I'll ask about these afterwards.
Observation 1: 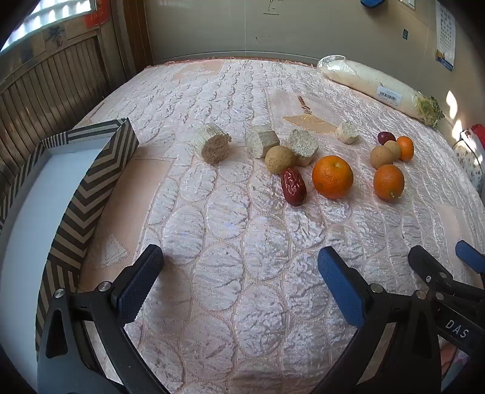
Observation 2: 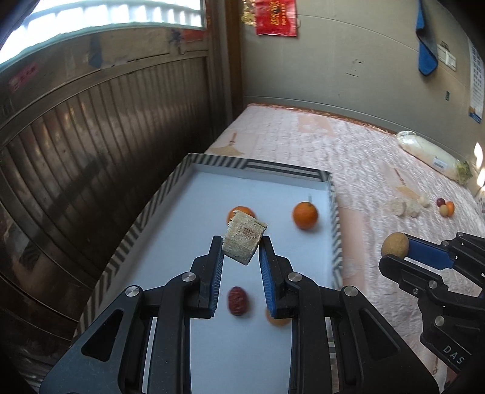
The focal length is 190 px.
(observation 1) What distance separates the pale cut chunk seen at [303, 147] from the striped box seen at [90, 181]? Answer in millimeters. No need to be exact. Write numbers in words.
One hundred eighty-three millimetres
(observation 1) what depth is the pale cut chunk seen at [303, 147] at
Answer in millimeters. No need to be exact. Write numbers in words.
One hundred fifty-three millimetres
